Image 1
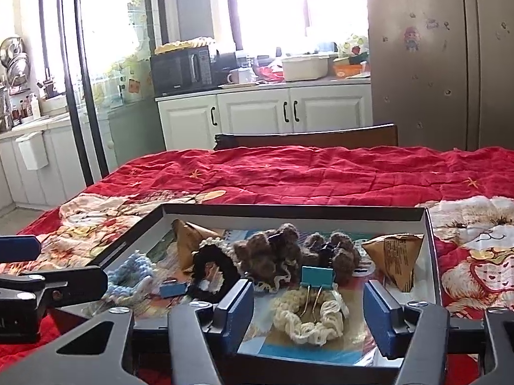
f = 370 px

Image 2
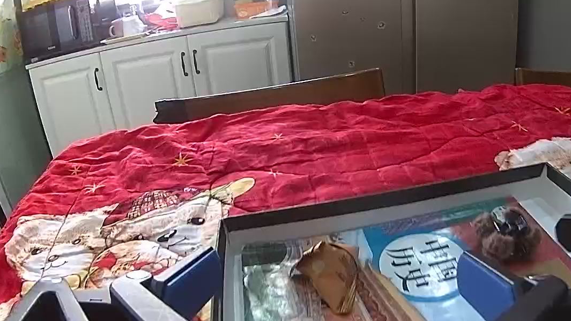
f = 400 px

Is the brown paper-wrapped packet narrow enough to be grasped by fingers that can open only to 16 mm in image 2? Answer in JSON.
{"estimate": false}

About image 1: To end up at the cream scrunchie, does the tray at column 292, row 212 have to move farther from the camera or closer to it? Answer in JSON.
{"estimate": "closer"}

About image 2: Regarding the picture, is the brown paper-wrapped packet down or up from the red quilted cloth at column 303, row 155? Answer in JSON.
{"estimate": "down"}

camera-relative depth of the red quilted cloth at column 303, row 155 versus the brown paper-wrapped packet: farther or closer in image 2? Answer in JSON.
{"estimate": "farther"}

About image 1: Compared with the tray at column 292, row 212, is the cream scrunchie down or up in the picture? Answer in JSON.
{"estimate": "down"}

